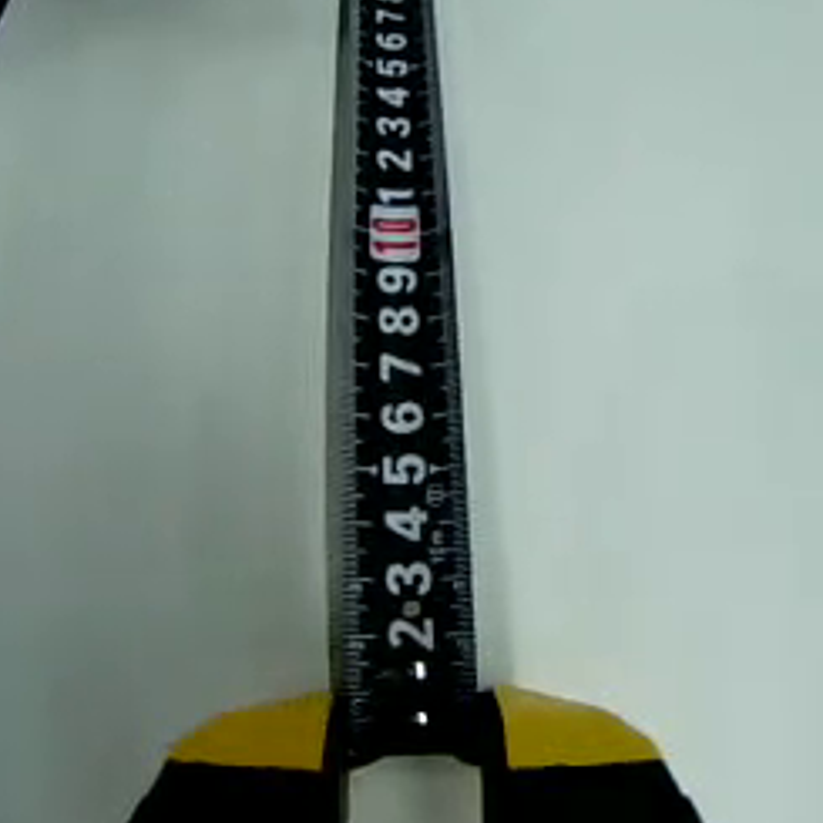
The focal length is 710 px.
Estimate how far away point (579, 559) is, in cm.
13.6
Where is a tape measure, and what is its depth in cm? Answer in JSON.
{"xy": [404, 619], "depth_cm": 11.6}
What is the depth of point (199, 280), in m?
0.161
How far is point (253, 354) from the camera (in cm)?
15.4
